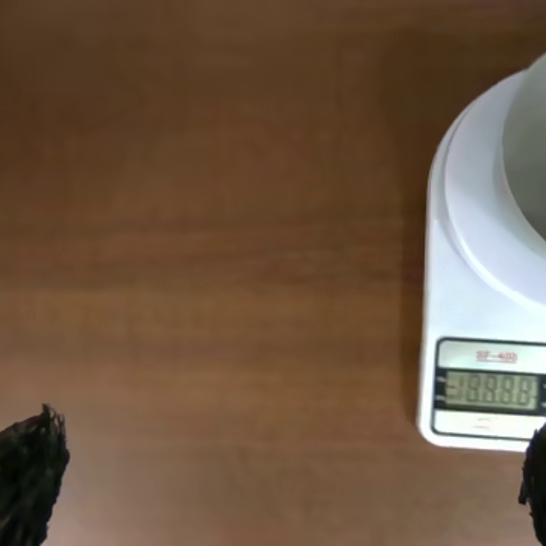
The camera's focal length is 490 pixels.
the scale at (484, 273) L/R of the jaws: right
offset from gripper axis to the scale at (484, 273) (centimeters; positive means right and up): (9.9, -4.6)
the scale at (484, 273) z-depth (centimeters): 26.9
